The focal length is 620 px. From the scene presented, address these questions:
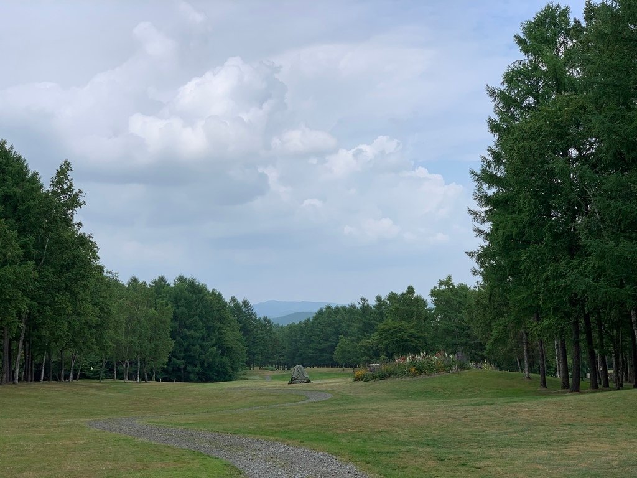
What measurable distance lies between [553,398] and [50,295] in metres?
32.0

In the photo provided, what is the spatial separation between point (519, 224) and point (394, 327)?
43.4m

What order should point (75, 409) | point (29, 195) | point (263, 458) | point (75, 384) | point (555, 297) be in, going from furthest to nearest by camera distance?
point (75, 384) > point (29, 195) > point (75, 409) > point (555, 297) > point (263, 458)

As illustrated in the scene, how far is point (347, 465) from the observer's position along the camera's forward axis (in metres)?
13.2

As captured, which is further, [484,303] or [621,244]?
[484,303]

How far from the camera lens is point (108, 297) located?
2317 inches

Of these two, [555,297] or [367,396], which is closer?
[555,297]

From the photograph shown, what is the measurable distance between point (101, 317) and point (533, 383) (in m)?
38.8

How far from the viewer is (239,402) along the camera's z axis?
3612 centimetres

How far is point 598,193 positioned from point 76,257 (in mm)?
33356

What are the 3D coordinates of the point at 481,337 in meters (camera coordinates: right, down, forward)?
(14.35, 8.66, 54.44)

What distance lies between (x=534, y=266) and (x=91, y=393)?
31.8 metres

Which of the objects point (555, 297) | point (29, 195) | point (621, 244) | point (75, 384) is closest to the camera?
point (621, 244)

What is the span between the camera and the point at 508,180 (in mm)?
29719

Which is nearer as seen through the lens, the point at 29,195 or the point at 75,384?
the point at 29,195

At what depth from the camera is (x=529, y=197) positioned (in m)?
27.7

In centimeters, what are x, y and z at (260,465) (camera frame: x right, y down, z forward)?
(-126, 496, 1359)

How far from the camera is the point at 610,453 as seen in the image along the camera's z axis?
13.7 meters

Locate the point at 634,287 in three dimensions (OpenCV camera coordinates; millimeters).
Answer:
(11592, 1770, 22750)

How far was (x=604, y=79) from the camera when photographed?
22.3 metres

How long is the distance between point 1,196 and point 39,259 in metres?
4.85

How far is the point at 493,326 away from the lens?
42688mm

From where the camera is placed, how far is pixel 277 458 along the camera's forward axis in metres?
14.4
